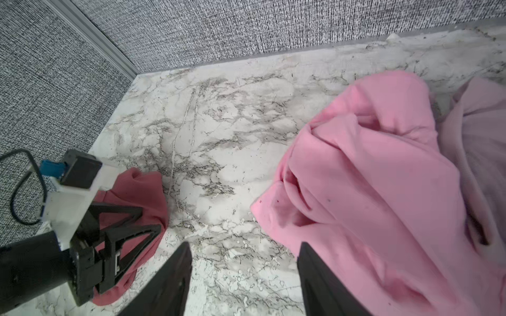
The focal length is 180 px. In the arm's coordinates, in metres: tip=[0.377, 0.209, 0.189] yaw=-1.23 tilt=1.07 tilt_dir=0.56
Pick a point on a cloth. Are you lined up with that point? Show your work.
Cloth: pixel (362, 195)
Where the gripper would land, going straight down: (294, 262)
Offset right in the picture ≈ 0.080 m
Offset up in the picture ≈ 0.043 m
Picture right, in the arm's axes = (cos(yaw), sin(yaw)) = (cos(-1.23), sin(-1.23)) = (0.334, -0.942)
Picture up, in the arm's axes = (-sin(yaw), cos(yaw)) = (0.942, 0.334)
Move = offset right × picture right + offset up × picture up = 0.080 × (0.334, -0.942) + 0.043 × (0.942, 0.334) = (0.067, -0.061) m
Goal = tip + move = (0.377, 0.209) + (0.067, -0.061) = (0.444, 0.148) m
Length of the move = √(0.067² + (-0.061)²) = 0.091 m
Lined up (within 0.02 m)? 0.091 ≥ 0.02, so no
